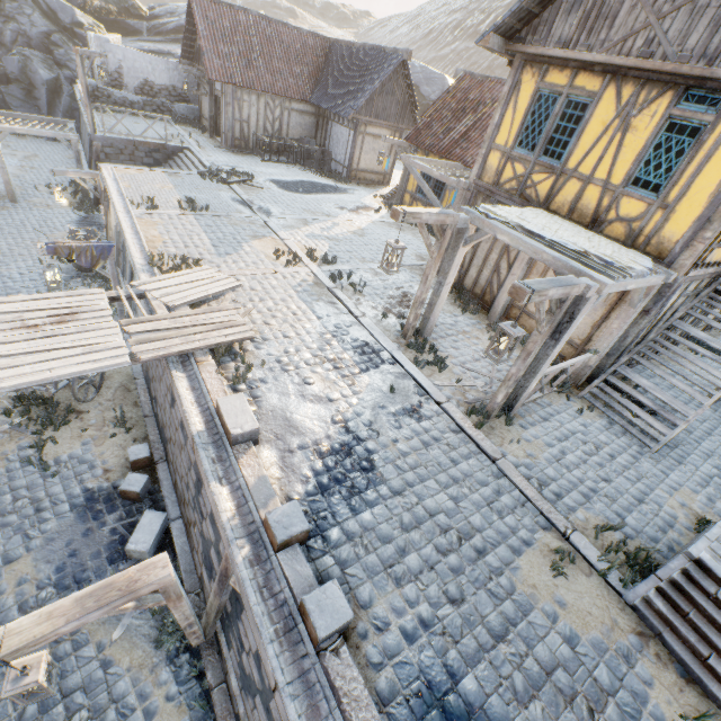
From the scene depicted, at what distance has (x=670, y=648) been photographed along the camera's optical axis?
441 centimetres

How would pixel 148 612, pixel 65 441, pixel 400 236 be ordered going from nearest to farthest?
pixel 148 612, pixel 65 441, pixel 400 236

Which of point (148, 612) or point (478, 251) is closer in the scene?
point (148, 612)

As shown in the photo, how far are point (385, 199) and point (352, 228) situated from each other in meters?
5.27

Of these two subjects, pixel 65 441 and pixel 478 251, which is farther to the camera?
pixel 478 251

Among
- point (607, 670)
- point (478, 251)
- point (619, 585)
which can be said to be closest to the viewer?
point (607, 670)

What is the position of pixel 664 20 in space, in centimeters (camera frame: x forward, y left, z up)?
(646, -544, 609)

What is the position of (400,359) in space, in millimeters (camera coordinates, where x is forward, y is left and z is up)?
(7855, -871, 12)

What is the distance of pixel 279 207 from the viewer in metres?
14.1

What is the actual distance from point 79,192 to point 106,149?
11.7 feet

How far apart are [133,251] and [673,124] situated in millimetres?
11757

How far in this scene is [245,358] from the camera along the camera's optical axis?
663cm

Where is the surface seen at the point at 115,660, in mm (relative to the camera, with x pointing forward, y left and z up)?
(5641, 3834, -4698)

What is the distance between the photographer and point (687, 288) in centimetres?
804

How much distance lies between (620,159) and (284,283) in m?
7.98

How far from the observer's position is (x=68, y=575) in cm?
634

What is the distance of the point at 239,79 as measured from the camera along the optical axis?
18094 millimetres

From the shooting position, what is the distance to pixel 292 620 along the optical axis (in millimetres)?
3762

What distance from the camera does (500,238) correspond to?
22.0ft

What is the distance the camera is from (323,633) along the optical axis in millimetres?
3451

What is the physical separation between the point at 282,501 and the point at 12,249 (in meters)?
16.1

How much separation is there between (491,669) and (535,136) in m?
10.5

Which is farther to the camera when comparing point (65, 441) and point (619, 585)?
point (65, 441)
